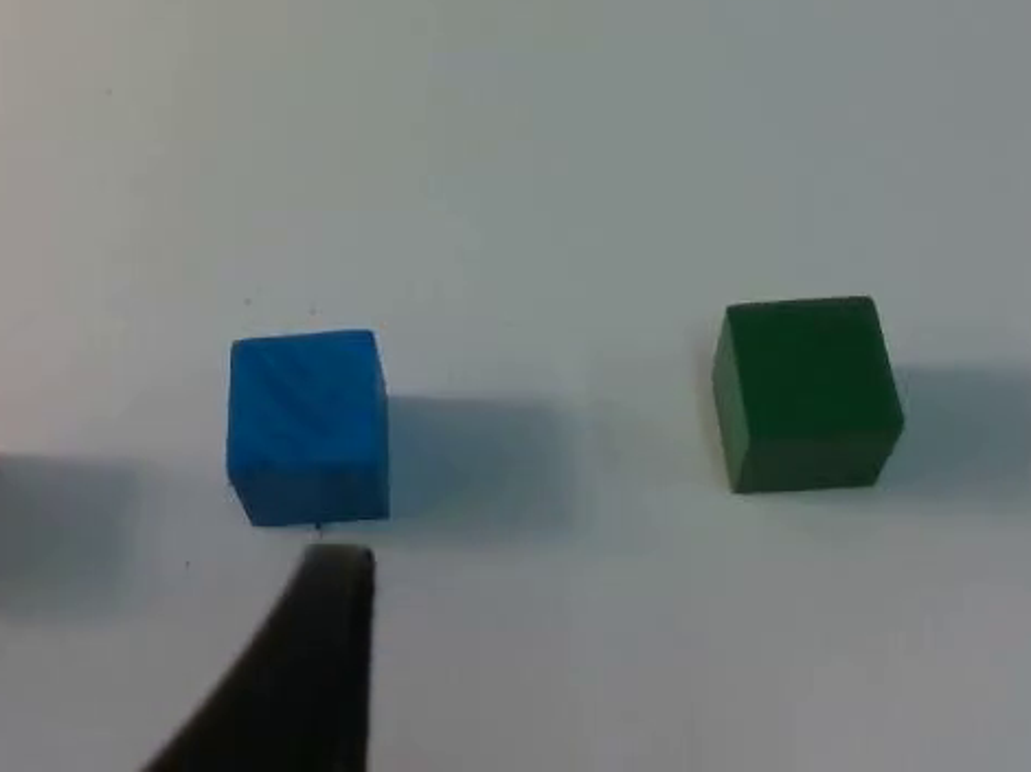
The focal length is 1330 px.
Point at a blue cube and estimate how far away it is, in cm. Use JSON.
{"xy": [310, 428], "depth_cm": 43.3}
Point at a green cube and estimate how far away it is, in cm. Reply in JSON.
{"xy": [808, 391], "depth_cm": 42.8}
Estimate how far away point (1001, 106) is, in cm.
54.4
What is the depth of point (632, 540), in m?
0.457
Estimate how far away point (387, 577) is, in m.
0.457
